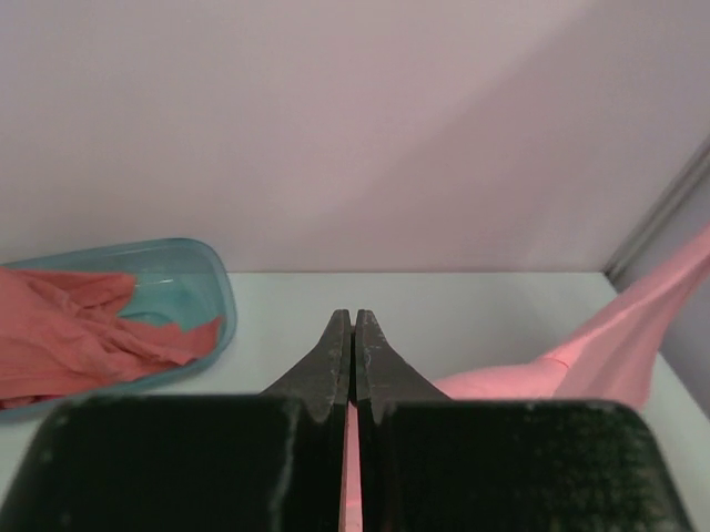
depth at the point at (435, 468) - 0.031 m
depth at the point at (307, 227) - 0.723 m
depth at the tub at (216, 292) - 0.677 m
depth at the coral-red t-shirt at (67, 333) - 0.521 m
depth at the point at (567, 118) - 0.643 m
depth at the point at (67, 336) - 0.520 m
